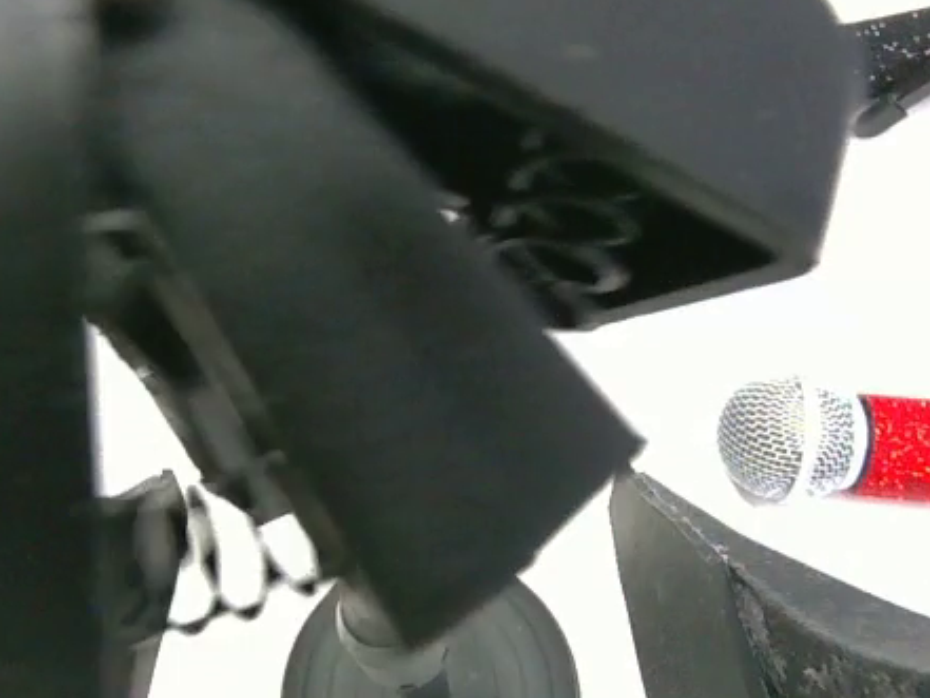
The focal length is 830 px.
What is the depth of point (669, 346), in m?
0.369
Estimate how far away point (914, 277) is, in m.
0.376
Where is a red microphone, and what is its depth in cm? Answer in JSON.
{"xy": [796, 439], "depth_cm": 29.5}
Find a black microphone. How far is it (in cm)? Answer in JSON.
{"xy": [903, 43], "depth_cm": 39.4}
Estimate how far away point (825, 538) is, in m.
0.323
